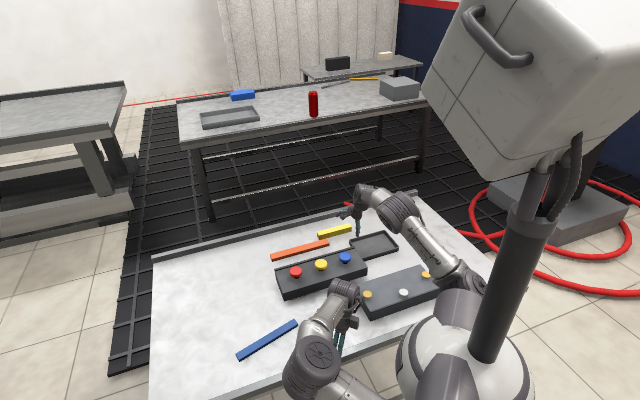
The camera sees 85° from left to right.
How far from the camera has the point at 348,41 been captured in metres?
5.96

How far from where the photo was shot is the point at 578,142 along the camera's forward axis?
0.39 meters

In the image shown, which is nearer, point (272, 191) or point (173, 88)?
point (272, 191)

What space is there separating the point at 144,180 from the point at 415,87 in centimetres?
281.6

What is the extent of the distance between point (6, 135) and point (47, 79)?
3.87m

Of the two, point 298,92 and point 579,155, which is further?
point 298,92

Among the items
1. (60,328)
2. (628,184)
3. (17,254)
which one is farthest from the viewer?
(628,184)

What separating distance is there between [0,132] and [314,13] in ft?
14.77

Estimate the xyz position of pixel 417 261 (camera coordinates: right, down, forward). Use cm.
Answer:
(39.9, 25.2, 142.0)

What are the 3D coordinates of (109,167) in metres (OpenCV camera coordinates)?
(-2.146, -0.331, 3.537)

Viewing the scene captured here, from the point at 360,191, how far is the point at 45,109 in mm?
3163

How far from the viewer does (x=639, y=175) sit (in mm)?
3270

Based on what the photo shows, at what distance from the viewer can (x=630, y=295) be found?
2.14 metres

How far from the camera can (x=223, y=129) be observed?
8.773 ft

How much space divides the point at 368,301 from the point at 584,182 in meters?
2.43

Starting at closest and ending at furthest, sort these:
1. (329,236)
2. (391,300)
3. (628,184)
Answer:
(391,300) < (329,236) < (628,184)

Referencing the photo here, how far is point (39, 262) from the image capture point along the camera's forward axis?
8.697 ft

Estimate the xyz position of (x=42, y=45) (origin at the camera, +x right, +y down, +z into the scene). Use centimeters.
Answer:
(-415.8, -231.5, 519.9)

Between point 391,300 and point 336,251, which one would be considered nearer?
point 391,300

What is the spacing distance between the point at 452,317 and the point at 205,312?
888 mm

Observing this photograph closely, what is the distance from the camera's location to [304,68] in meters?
4.50

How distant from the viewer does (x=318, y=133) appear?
4.38 metres

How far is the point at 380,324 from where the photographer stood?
3.869ft
